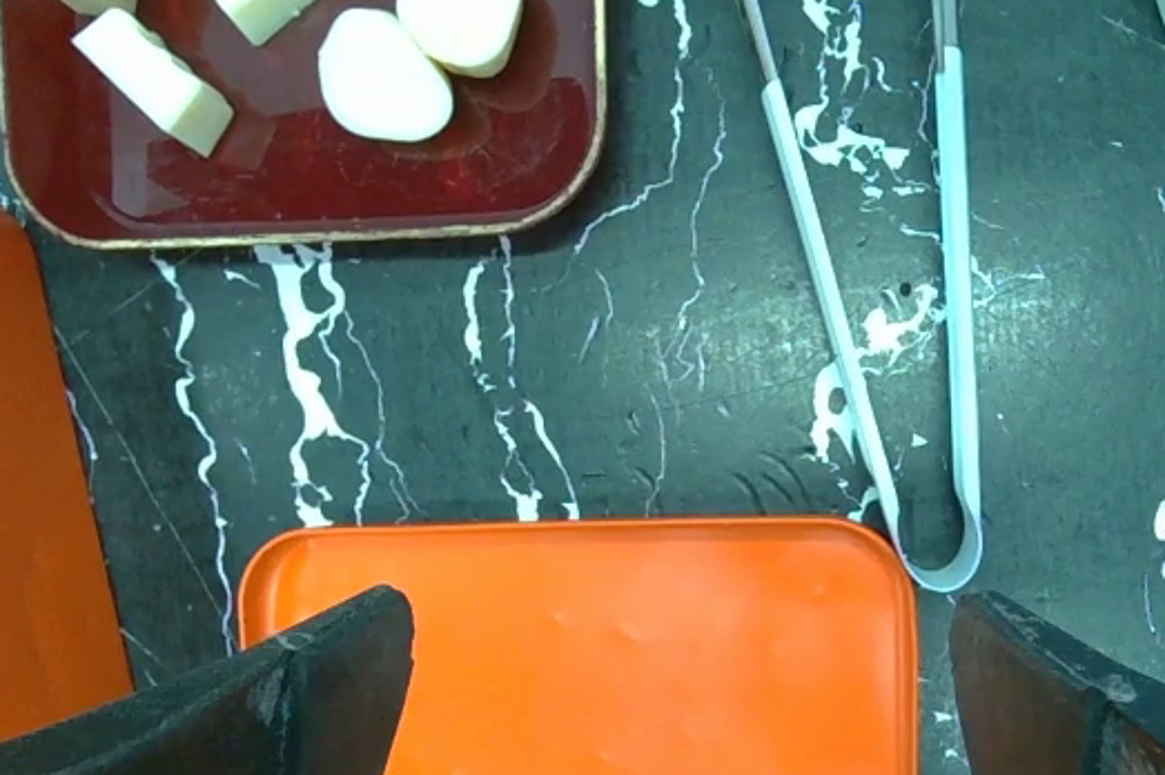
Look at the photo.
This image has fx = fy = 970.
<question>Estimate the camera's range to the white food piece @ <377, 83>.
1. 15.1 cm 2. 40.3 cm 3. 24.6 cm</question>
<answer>3</answer>
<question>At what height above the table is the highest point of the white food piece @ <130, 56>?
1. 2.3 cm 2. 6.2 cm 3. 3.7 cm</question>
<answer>1</answer>
